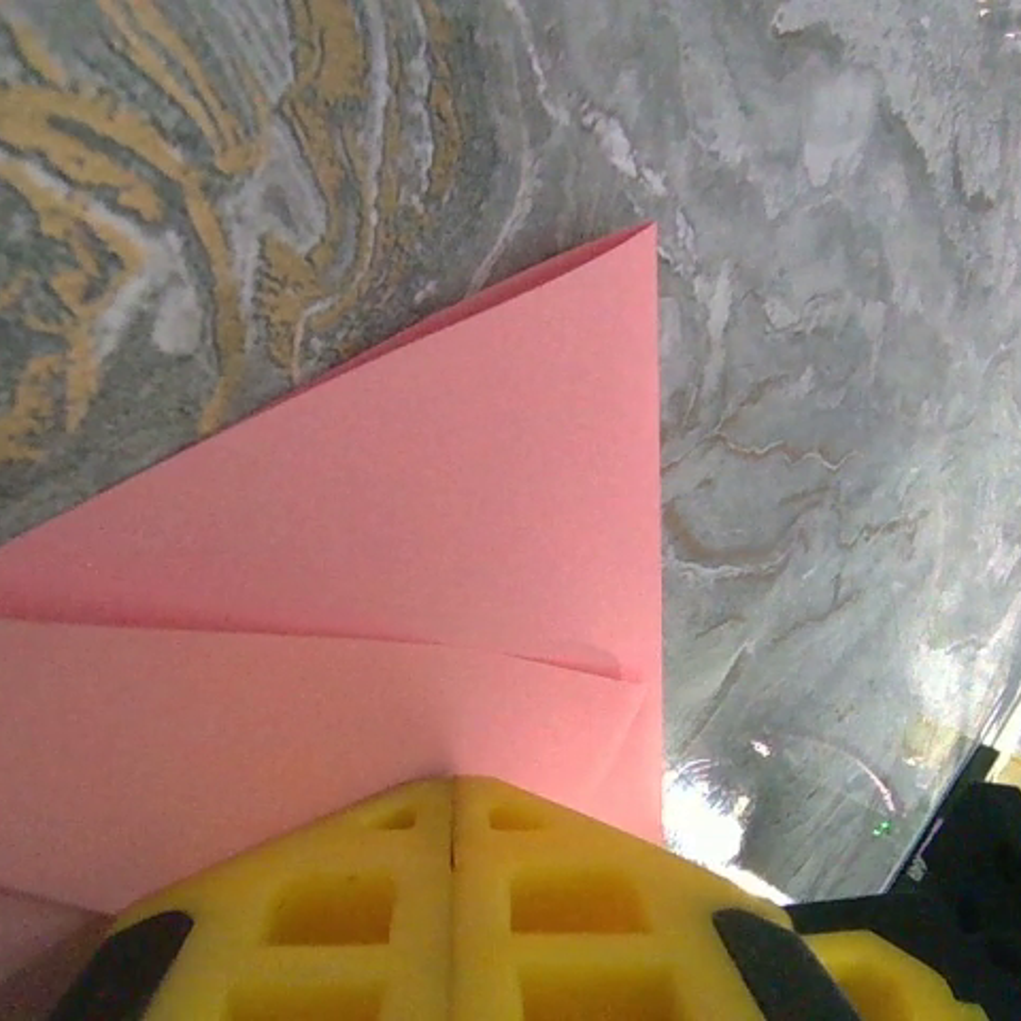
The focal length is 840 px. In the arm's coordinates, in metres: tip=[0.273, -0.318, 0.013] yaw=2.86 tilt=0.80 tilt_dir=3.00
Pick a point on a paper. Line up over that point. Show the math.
Paper: at (67, 764)
Spot straight below the gripper: (439, 821)
Offset right in the picture ≈ -0.038 m
Offset up in the picture ≈ 0.028 m
Picture right, in the arm's axes = (cos(yaw), sin(yaw)) = (cos(2.86), sin(2.86)) = (-0.961, 0.278)
Picture up, in the arm's axes = (-sin(yaw), cos(yaw)) = (-0.278, -0.961)
Move = offset right × picture right + offset up × picture up = -0.038 × (-0.961, 0.278) + 0.028 × (-0.278, -0.961) = (0.029, -0.037) m
Target = tip + move = (0.273, -0.318) + (0.029, -0.037) = (0.302, -0.355) m
Length of the move = √(0.029² + (-0.037)²) = 0.047 m
Lined up already (within 0.02 m)? 0.047 ≥ 0.02, so no
